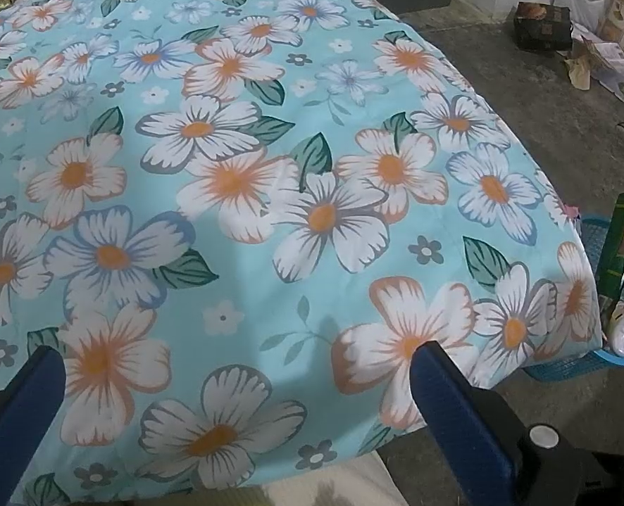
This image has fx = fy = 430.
The spot at pixel (125, 136) has a depth from the camera of 234 millimetres.
Behind the spot at pixel (3, 371), at a greater camera distance, sits the spot at pixel (496, 350), by 41 millimetres.
From where the picture was taken, the spot at pixel (417, 177) is about 232 millimetres away.
Measured point to point, the spot at pixel (417, 177) and the spot at pixel (164, 239) are 138 millimetres apart.
The distance of the spot at pixel (3, 371) from the spot at pixel (496, 350) is about 233 millimetres.
A string stretched from the spot at pixel (548, 243) to the spot at pixel (340, 213) would measure 122 millimetres.
The spot at pixel (164, 239) appears at a camera distance of 197 millimetres.
